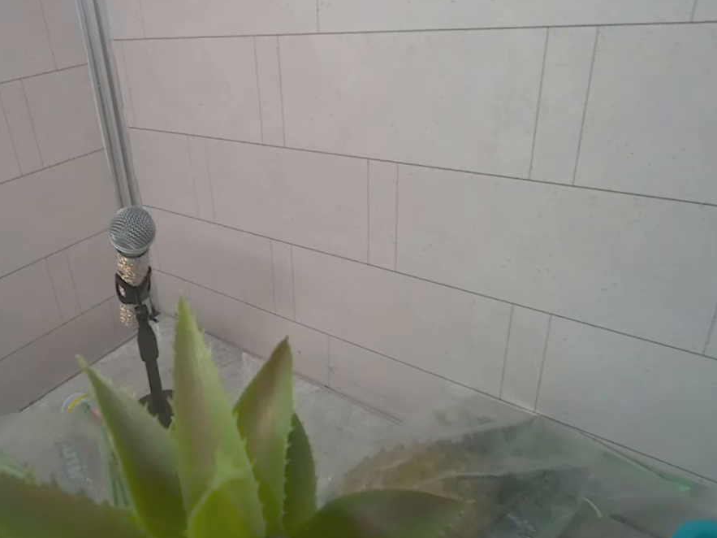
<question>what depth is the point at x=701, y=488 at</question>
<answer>Looks like 61.5 centimeters.</answer>
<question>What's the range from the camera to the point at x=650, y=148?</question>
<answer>It's about 51.5 centimeters away.</answer>
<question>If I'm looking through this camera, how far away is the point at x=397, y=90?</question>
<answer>Estimated at 59.8 centimeters.</answer>
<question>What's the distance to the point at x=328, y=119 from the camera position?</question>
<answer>About 65.2 centimeters.</answer>
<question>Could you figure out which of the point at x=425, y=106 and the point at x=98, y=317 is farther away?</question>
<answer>The point at x=98, y=317 is the more distant one.</answer>
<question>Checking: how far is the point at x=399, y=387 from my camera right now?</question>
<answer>Estimated at 75.6 centimeters.</answer>
